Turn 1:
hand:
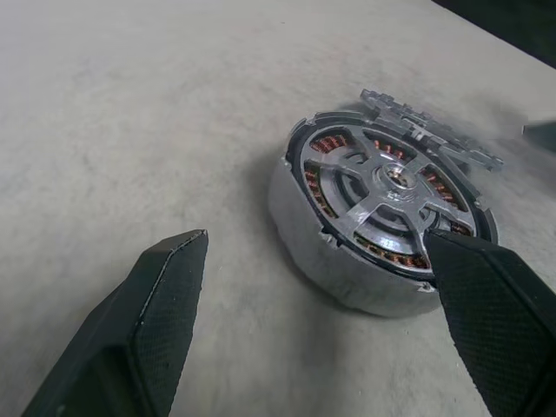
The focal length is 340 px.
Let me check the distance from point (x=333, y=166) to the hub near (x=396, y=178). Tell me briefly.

Estimated: 1.1 inches.

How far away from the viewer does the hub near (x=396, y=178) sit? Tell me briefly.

About 5.7 inches from the camera.

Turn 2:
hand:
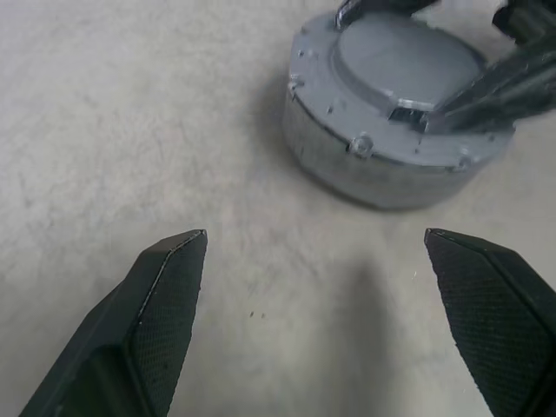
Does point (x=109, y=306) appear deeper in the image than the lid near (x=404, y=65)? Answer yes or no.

No.

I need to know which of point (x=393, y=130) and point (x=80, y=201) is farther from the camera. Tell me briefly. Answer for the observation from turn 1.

I think point (x=393, y=130).

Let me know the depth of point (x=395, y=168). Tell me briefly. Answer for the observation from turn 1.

Close to 5.9 inches.

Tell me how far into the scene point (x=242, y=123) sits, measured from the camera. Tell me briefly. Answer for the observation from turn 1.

The camera is 7.1 inches from point (x=242, y=123).

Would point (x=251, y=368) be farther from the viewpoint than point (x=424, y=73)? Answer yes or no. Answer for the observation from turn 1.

No.

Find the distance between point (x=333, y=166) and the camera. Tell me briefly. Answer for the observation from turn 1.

5.5 inches from the camera.

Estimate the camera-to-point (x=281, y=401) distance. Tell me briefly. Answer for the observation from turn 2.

3.3 inches from the camera.

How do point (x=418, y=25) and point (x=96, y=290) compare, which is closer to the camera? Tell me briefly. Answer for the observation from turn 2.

Point (x=96, y=290) is in front.

